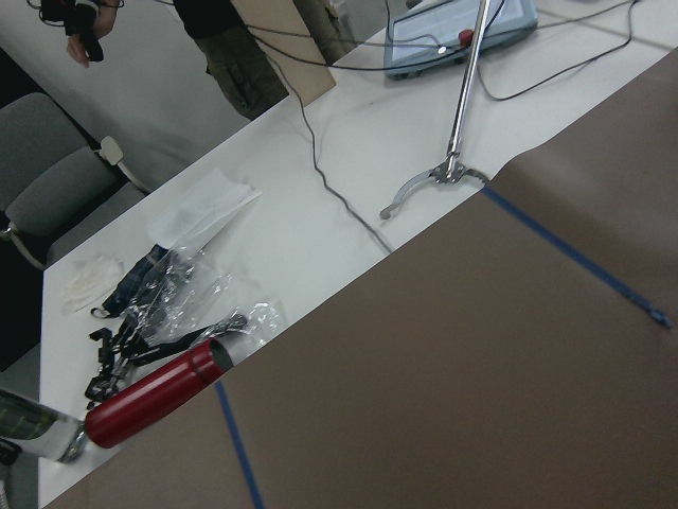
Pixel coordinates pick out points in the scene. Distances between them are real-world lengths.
The segment joining the spot at 461,312 and the spot at 561,164 has a length of 0.210 metres.
The spot at 439,144 appears at a camera distance of 0.824 metres.
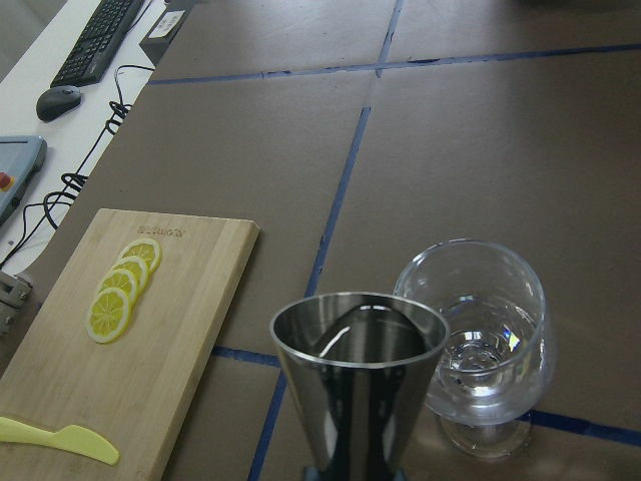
The segment joining the spot at 183,410 and the spot at 169,281 has a length of 0.140 metres.
The spot at 183,410 appears at a camera distance of 0.427 metres.
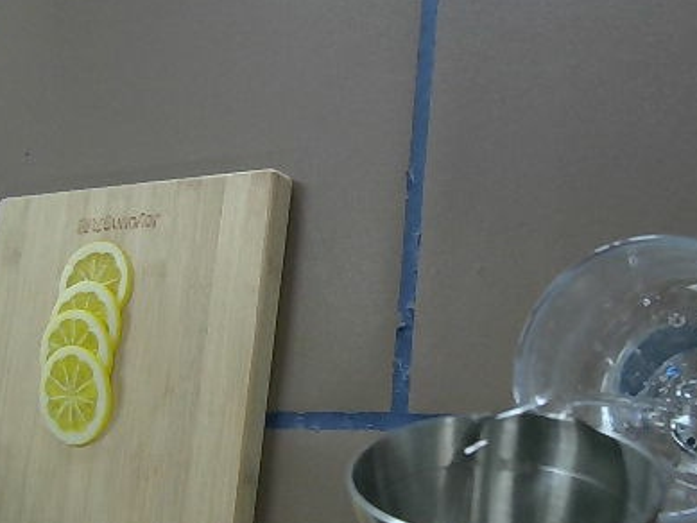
The segment joining the spot at 416,267 and the spot at 556,412 has a length of 0.247 metres.
The spot at 162,228 appears at a camera distance of 0.525 metres.
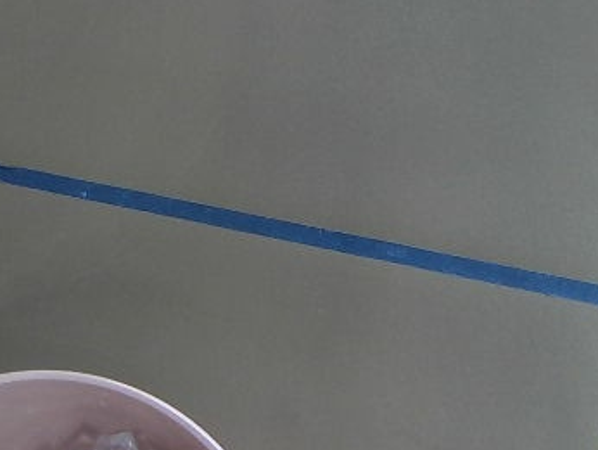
The segment joining the spot at 139,59 and the spot at 109,146 has a length of 0.051 metres.
The spot at 99,347 appears at a camera distance of 0.416 metres.
